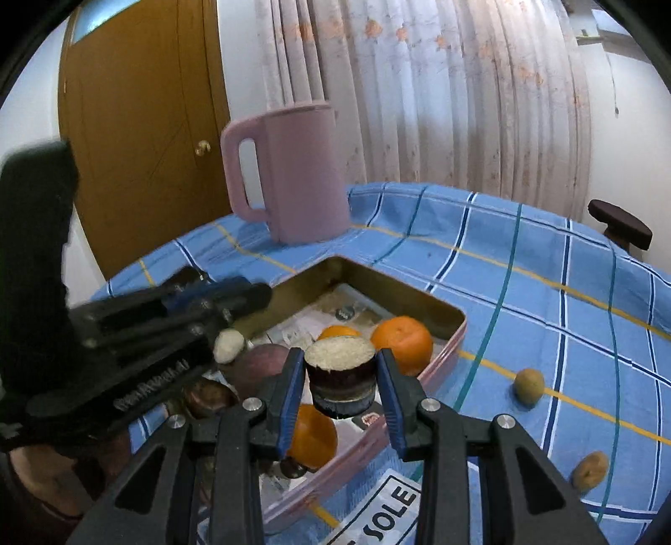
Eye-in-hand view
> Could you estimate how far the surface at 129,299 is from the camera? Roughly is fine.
12 centimeters
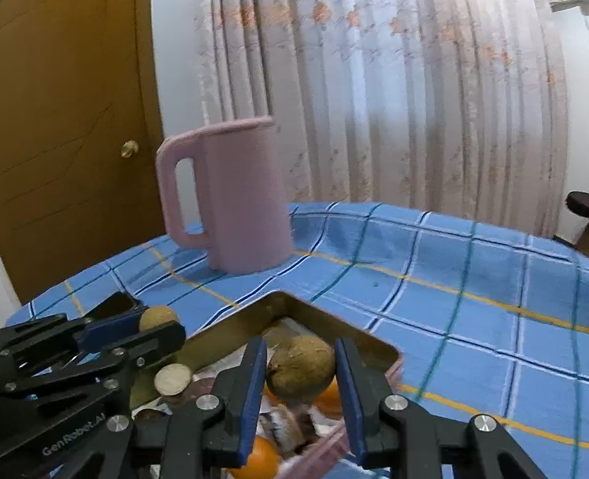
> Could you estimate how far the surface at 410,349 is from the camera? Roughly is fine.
26 centimeters
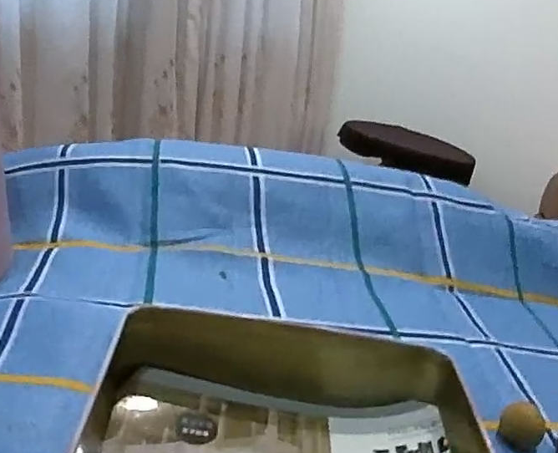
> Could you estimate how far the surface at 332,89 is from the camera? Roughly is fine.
257 centimeters
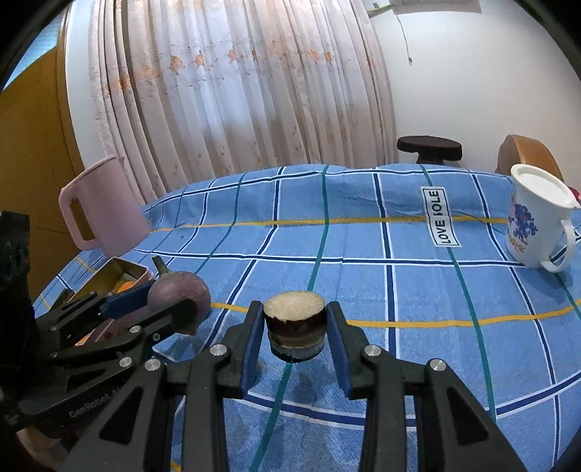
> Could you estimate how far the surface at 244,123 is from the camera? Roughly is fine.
109 centimeters
